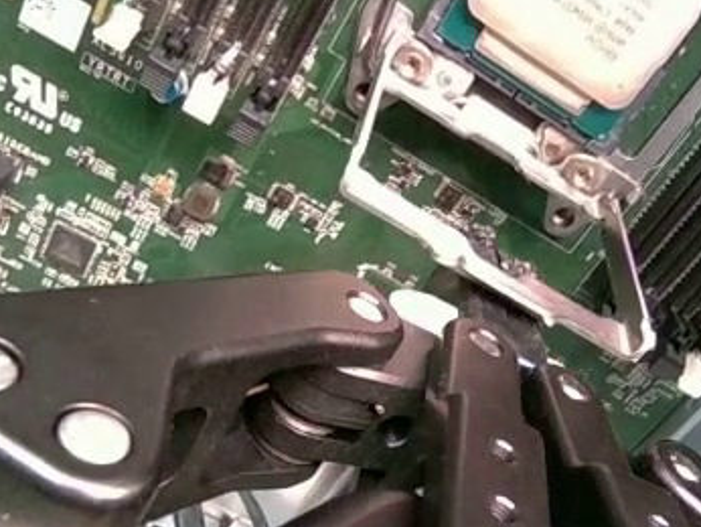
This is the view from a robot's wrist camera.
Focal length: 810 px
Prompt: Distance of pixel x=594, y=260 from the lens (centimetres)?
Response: Looks like 20.1 cm.

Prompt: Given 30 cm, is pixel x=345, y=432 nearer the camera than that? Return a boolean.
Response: true

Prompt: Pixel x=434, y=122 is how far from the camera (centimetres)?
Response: I'd estimate 18.9 cm.

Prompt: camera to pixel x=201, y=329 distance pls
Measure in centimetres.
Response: Roughly 9.1 cm from the viewpoint.

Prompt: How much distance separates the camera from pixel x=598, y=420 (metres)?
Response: I'd estimate 0.118 m.

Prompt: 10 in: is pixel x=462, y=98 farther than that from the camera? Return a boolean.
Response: false

